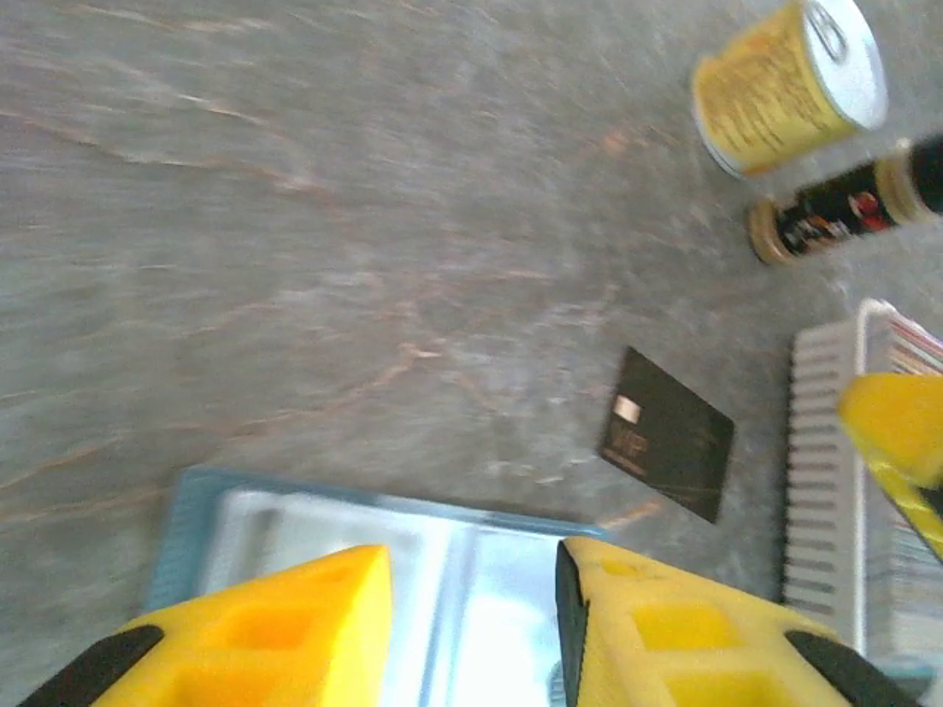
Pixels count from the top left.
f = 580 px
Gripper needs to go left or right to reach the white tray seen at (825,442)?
right
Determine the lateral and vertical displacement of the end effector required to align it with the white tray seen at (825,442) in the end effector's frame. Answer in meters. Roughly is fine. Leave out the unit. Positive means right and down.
[0.18, 0.10]
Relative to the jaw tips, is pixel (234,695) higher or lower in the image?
Lower.
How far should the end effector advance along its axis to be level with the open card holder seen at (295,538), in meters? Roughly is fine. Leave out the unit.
0.05
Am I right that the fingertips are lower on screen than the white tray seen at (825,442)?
Yes.
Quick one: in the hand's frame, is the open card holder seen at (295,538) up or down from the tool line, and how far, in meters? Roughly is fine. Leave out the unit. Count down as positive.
0.04
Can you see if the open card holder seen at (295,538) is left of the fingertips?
Yes.
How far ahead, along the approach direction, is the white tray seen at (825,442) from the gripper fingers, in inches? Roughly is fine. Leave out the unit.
7
